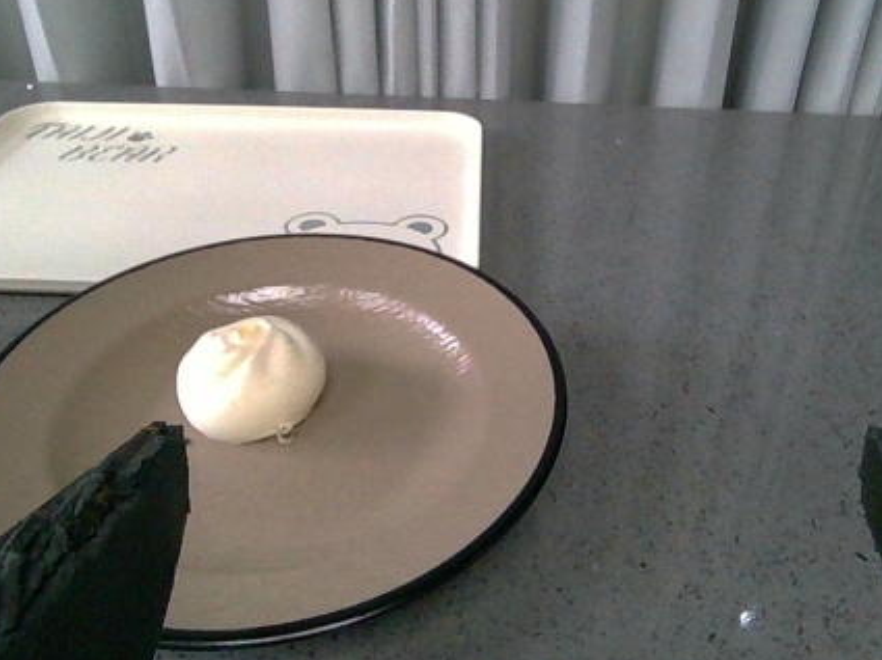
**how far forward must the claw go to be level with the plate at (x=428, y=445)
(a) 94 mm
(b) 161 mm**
b

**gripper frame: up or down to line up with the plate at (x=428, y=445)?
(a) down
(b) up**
a

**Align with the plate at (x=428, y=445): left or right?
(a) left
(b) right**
a

